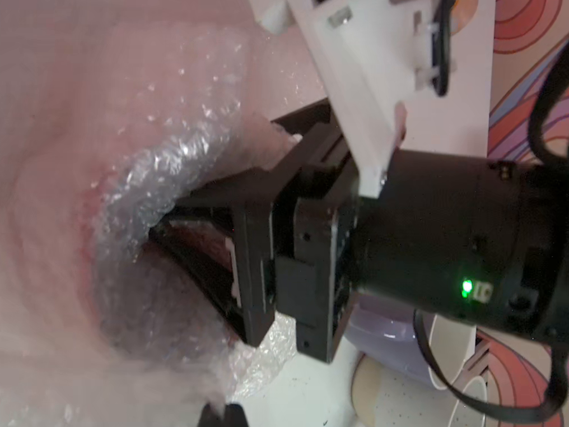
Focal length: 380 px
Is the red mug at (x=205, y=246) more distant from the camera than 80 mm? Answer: Yes.
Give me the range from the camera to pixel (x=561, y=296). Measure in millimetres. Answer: Roughly 125 mm.
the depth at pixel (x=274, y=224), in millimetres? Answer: Roughly 121 mm.
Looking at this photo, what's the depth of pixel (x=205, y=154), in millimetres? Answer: Roughly 130 mm.
